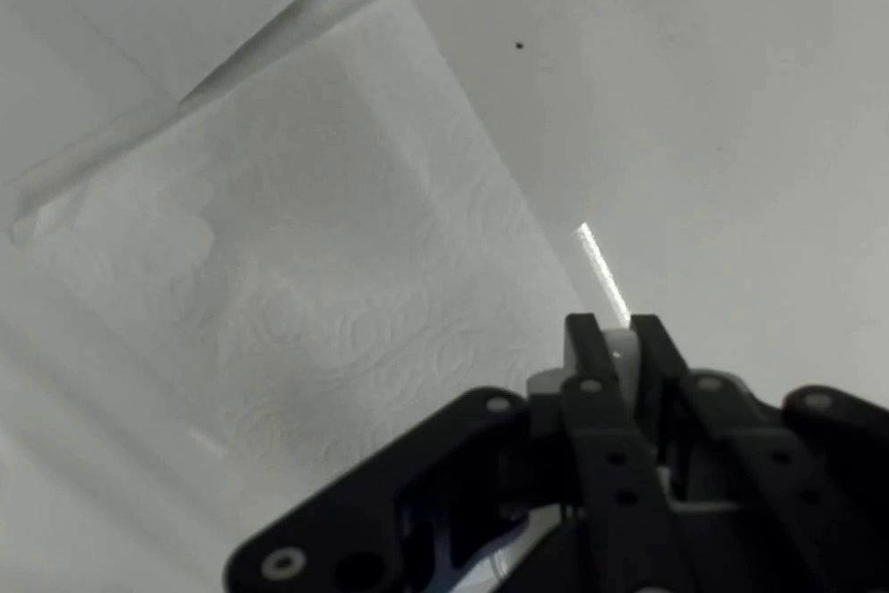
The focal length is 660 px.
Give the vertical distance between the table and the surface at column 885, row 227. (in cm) Its height is 0.0 cm.
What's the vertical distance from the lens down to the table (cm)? The camera is at 22.5 cm.
